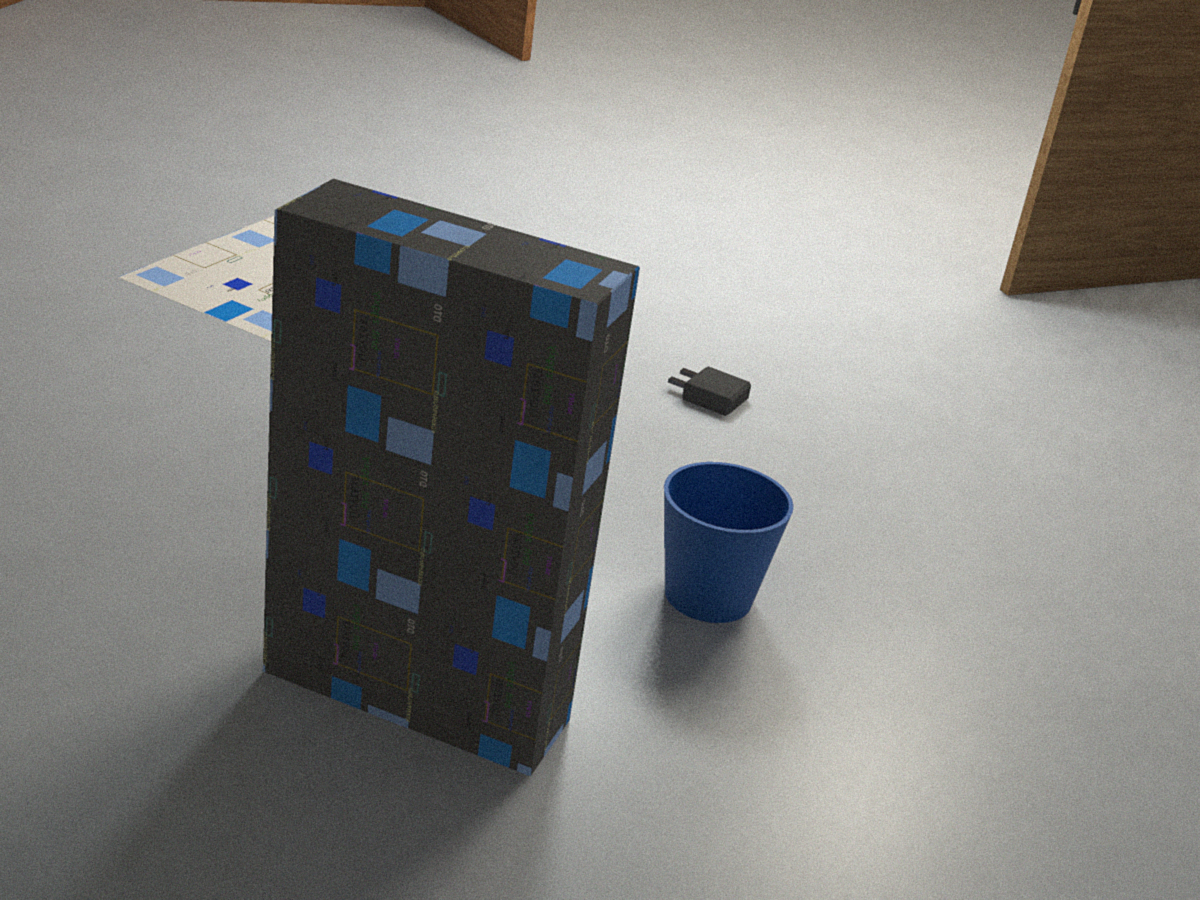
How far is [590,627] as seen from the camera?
1.030 metres

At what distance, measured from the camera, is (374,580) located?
87.9 cm

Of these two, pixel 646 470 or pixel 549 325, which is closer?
pixel 549 325

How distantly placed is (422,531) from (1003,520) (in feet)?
1.829

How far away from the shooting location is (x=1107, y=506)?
49.66 inches

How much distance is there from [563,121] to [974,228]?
519mm

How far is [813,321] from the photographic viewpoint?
1500 millimetres

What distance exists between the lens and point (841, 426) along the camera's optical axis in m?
1.321

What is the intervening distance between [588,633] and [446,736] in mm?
148

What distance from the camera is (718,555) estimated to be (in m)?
1.013

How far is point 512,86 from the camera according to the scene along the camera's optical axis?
2015 millimetres

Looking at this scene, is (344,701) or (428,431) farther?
(344,701)

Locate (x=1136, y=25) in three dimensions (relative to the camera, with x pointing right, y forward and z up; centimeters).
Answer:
(52.0, 149.9, 41.2)

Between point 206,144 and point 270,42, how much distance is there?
1.319ft

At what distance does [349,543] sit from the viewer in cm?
87.4

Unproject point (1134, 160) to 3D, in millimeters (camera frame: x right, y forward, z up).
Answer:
(550, 1592, 298)

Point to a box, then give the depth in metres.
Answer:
(437, 464), 0.825 metres

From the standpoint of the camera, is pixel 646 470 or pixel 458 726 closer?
pixel 458 726
